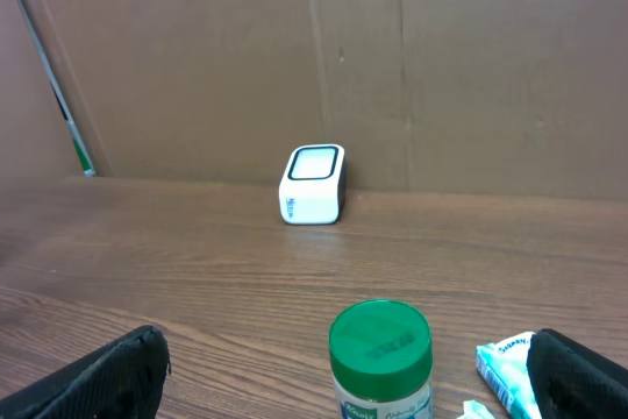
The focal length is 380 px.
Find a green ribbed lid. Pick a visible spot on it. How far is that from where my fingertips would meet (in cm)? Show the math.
Where the fingertips would meet: at (349, 346), depth ≈ 9.5 cm
Green ribbed lid: at (380, 333), depth ≈ 23.9 cm
Ahead = object depth - fingertip depth = 23.9 - 9.5 = 14.4 cm
Right of the fingertips ≈ 2.0 cm
Down from the fingertips ≈ 4.5 cm
Total distance = √(ahead² + right² + down²) = √(14.4² + 2.0² + 4.5²) = 15.2 cm
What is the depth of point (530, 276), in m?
0.403
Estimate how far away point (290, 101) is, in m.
0.664
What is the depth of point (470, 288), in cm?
39.7
